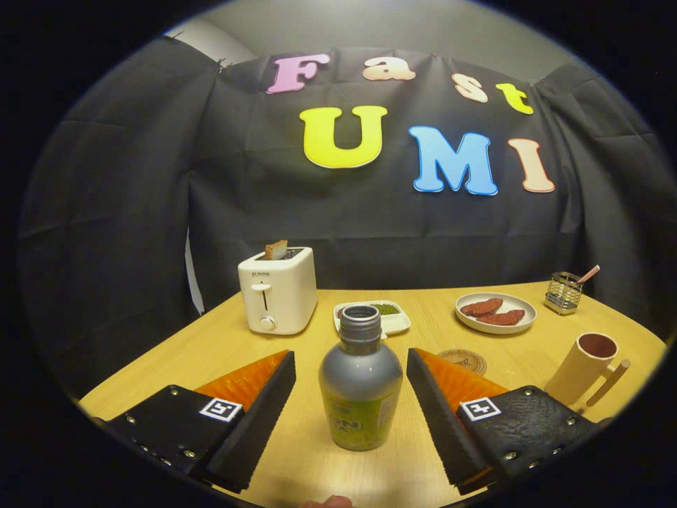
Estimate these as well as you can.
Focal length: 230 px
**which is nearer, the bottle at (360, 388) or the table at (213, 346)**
bottle

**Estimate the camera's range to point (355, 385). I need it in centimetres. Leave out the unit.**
10.9

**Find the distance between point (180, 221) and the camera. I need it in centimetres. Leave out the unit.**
69.8

